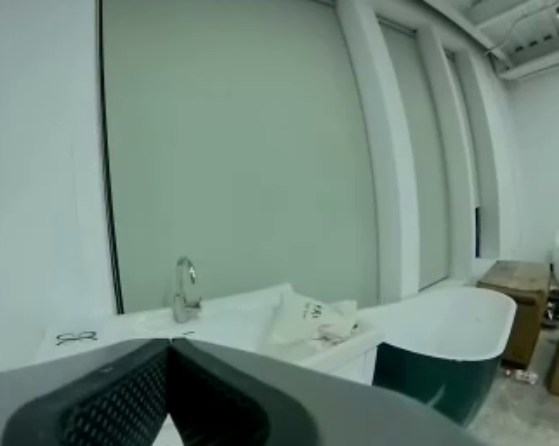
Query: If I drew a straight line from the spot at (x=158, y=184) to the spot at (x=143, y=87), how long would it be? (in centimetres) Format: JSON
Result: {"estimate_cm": 47.3}
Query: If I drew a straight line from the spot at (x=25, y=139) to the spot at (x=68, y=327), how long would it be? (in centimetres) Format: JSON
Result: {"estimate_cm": 74.4}
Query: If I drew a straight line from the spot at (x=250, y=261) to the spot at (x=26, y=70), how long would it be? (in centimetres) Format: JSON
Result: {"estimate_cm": 132.6}
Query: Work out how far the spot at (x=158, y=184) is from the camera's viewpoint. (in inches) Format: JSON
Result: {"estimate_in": 40.8}
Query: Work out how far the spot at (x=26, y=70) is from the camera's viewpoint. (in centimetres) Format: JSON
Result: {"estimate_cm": 60.5}
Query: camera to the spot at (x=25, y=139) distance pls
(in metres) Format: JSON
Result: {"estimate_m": 0.623}
